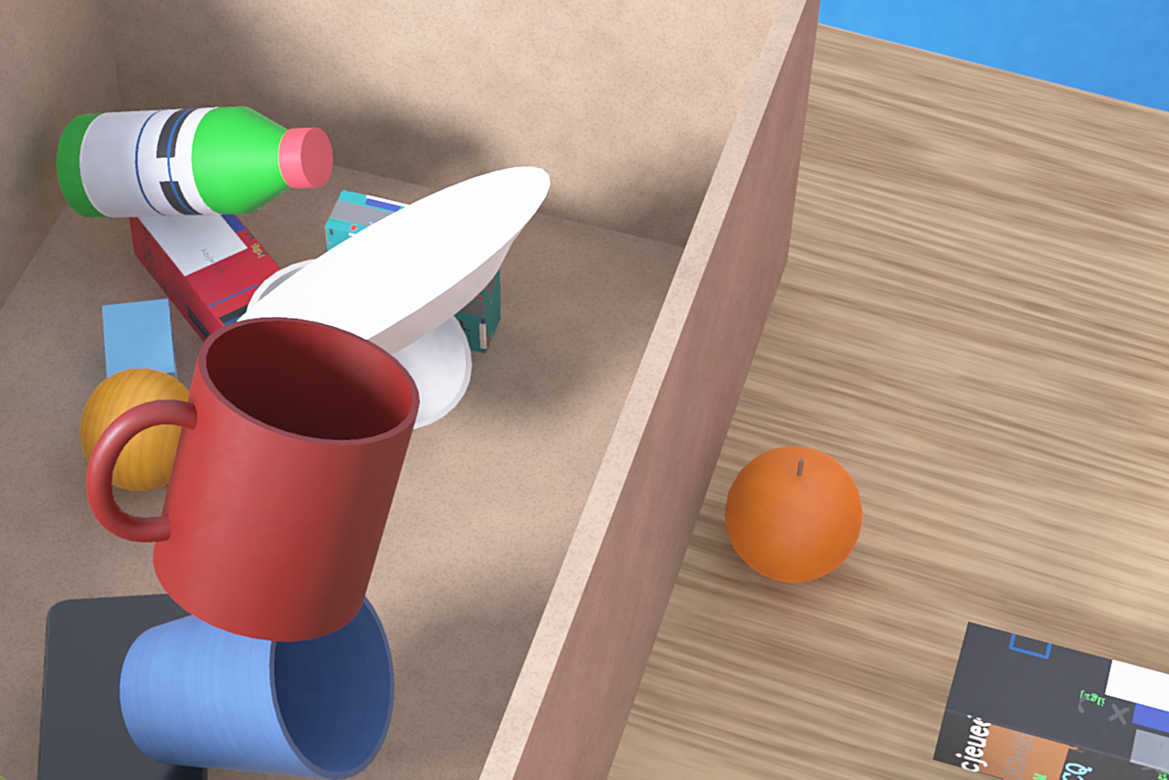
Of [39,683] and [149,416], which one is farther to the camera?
[39,683]

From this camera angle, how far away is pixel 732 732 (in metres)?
1.171

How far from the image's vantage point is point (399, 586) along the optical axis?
1.217 meters

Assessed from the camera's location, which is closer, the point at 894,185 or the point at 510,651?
the point at 510,651

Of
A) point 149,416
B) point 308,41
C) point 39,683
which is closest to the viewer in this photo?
point 149,416

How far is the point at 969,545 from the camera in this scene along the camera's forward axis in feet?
4.092

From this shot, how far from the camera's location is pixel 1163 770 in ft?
3.419

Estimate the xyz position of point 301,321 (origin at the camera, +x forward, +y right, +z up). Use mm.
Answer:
(1010, -114, 27)

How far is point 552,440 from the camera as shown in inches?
50.42

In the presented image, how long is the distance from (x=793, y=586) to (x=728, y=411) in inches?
3.97

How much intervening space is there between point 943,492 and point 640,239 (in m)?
0.229

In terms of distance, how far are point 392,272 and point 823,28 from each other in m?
0.404

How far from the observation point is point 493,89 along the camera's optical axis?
1329 mm

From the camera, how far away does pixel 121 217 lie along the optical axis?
4.518 ft

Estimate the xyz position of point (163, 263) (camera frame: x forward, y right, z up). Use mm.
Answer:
(1317, -221, 67)

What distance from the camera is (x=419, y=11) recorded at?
4.278 ft

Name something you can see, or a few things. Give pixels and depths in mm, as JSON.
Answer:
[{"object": "plate", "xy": [414, 261], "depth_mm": 1213}, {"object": "mug", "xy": [268, 490], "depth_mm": 952}]

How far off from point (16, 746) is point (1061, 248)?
24.55 inches
